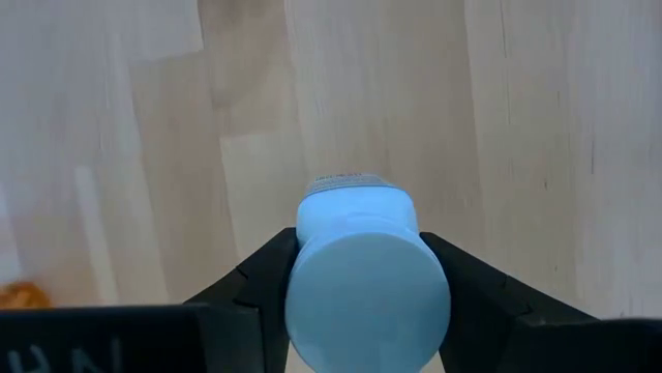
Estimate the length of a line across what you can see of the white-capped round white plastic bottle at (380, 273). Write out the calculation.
Real size ≈ 3.5 cm
Opposite edges: (292, 272), (444, 274)
Apparent size = √((444 − 292)² + (274 − 272)²) = 152 px
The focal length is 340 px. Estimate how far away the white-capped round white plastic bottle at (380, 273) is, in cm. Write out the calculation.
Depth = focal length × real size ÷ apparent size = 340 × 3.5 ÷ 152 = 7.8 cm
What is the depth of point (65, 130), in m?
0.196
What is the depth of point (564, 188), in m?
0.176
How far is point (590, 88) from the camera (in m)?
0.169
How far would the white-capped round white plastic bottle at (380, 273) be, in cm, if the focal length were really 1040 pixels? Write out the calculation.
Depth = focal length × real size ÷ apparent size = 1040 × 3.5 ÷ 152 = 23.9 cm
